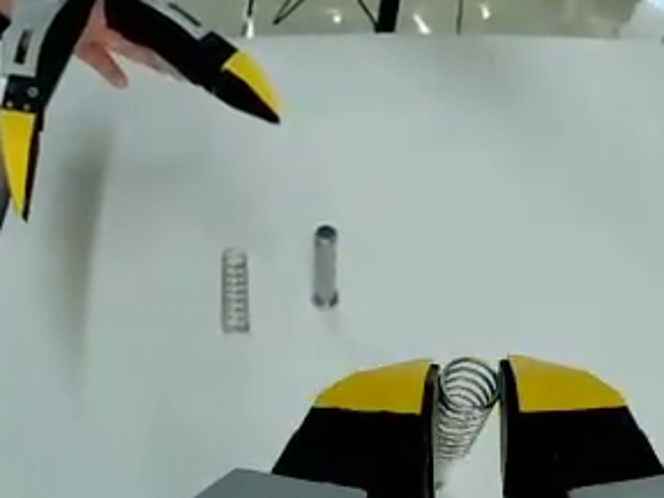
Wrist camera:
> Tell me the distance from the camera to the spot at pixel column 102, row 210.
329 millimeters
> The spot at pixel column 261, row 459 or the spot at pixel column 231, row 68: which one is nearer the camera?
The spot at pixel column 261, row 459
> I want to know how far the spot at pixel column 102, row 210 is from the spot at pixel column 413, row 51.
378 millimeters
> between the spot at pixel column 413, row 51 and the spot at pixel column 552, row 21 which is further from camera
The spot at pixel column 552, row 21
